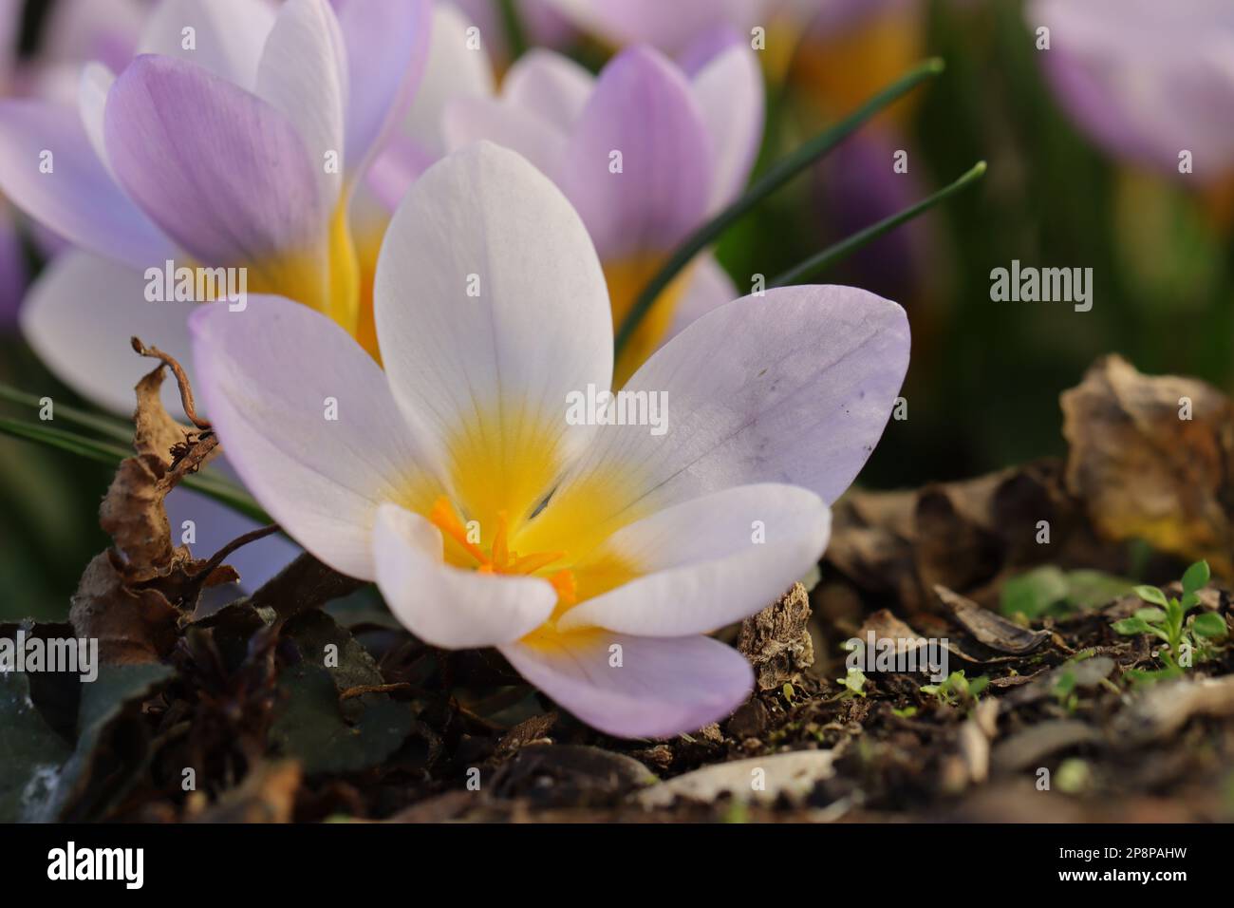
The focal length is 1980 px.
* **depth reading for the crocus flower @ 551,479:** 161 millimetres.
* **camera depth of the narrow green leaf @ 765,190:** 180 millimetres.
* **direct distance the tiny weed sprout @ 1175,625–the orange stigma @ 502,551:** 54 millimetres.
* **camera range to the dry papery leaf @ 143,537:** 151 millimetres.
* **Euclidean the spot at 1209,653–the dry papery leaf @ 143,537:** 84 millimetres.
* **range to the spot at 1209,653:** 158 millimetres.
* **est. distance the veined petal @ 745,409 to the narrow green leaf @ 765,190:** 31 millimetres.
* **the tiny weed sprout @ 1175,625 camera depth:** 157 millimetres.
